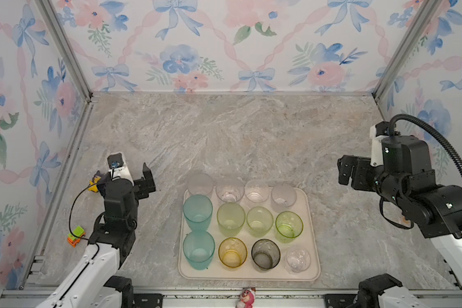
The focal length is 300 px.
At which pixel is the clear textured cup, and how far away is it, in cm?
(202, 185), 94.7 cm
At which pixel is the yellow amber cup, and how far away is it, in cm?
(233, 252), 84.0 cm
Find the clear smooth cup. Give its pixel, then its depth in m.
(232, 189), 0.909 m
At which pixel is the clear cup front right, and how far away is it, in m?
(305, 171), 1.021 m
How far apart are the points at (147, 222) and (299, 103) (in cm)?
73.5
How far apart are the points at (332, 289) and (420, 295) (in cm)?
22.3
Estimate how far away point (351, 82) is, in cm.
126.2
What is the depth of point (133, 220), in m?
0.69
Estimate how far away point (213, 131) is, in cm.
113.1
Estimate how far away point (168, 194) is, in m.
0.96
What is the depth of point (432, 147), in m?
0.97
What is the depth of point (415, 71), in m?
1.08
